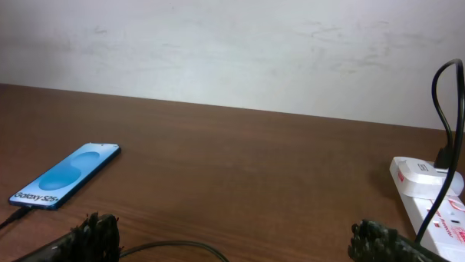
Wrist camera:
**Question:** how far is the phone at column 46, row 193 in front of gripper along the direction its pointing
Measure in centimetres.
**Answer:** ~20.7 cm

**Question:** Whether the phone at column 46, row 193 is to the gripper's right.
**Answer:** no

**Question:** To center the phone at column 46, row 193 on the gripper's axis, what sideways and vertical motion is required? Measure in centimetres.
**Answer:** left 27.1 cm; down 14.3 cm

